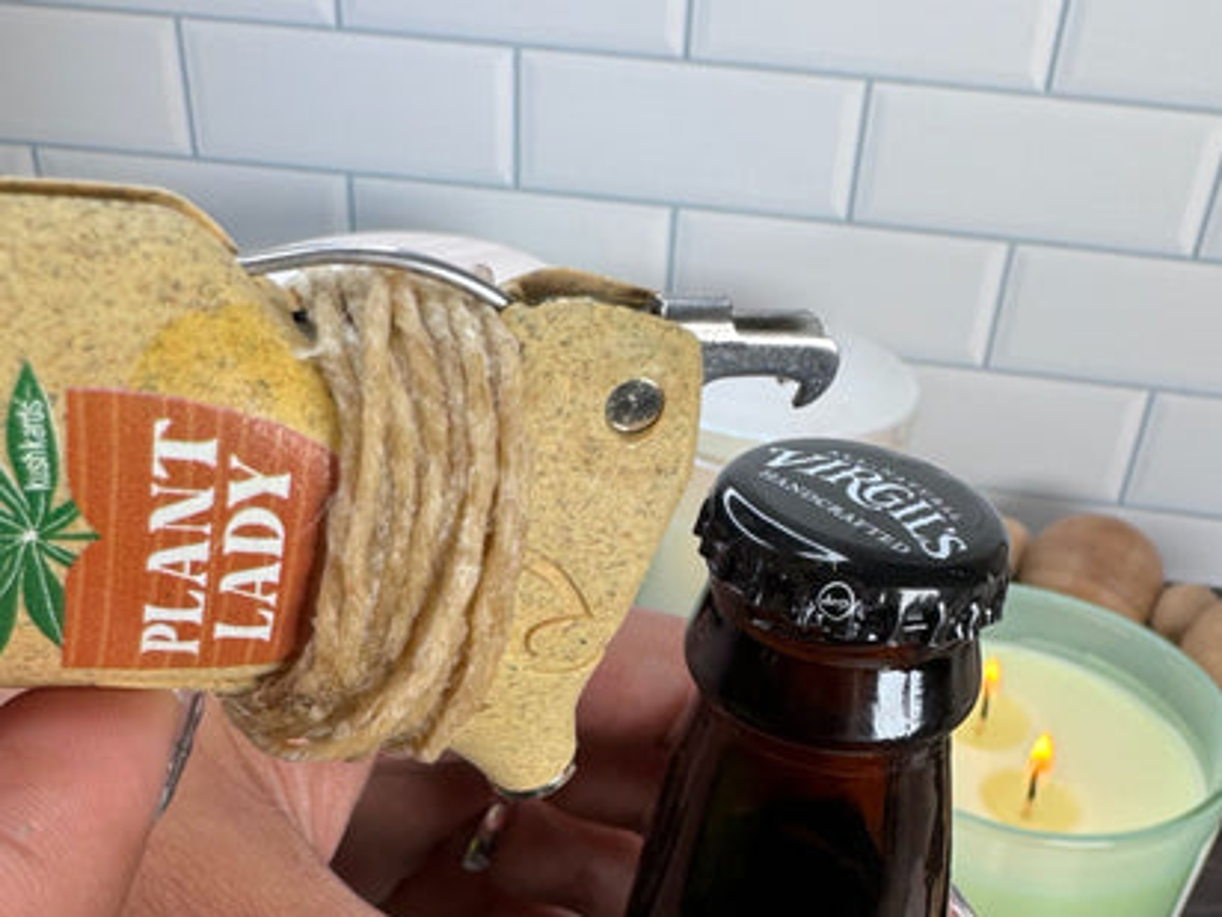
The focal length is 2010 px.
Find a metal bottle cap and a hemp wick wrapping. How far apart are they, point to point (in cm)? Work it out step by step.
Metal bottle cap: pixel (855, 544), depth ≈ 20.3 cm
Hemp wick wrapping: pixel (404, 523), depth ≈ 19.5 cm
Difference across the image ≈ 4.4 cm
Depth difference = 20.3 - 19.5 = 0.8 cm
Distance = √(difference across the image² + depth difference²) = √(4.4² + 0.8²) = 4.5 cm
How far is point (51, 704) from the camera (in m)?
0.213
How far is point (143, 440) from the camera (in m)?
0.185
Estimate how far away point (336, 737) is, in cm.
20.6
